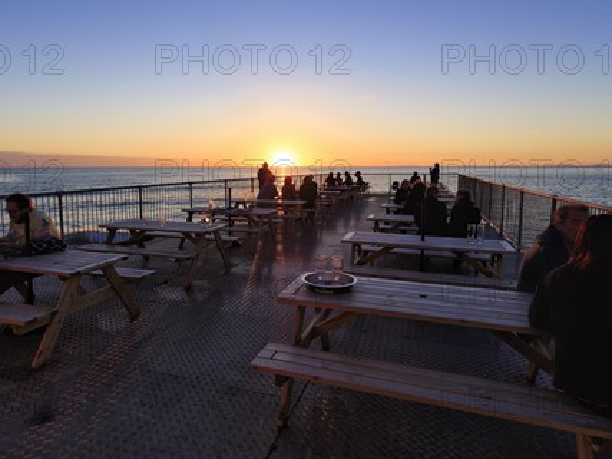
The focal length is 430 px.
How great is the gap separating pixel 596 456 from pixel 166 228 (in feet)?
16.4

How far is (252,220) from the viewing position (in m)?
9.65

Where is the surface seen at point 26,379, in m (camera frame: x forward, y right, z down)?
(3.11, -2.05, 1.10)

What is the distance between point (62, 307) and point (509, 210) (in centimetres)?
903

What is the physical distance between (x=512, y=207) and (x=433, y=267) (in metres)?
4.01

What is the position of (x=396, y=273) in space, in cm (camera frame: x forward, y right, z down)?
(446, 93, 45)

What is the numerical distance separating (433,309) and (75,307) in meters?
3.02

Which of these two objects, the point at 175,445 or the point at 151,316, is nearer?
the point at 175,445

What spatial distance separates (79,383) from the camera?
3.05 m

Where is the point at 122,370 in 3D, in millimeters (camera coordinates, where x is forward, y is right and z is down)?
(3255, -1401, 1075)

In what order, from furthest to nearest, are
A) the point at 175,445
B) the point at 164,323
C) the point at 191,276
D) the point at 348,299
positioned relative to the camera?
1. the point at 191,276
2. the point at 164,323
3. the point at 348,299
4. the point at 175,445

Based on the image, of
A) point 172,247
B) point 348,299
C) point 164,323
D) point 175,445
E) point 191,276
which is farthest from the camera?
point 172,247

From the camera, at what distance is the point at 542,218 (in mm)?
7339

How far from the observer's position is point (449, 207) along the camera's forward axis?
11873 millimetres

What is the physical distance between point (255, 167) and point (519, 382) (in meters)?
12.3

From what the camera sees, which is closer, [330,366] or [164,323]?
[330,366]

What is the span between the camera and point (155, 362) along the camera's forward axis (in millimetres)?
3400

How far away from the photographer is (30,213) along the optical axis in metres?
4.28

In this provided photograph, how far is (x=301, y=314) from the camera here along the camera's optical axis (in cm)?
332

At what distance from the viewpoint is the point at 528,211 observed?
8.04 metres

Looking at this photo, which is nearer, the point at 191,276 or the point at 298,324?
the point at 298,324

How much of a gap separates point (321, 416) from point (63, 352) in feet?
7.49

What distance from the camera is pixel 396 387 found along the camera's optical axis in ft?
7.45
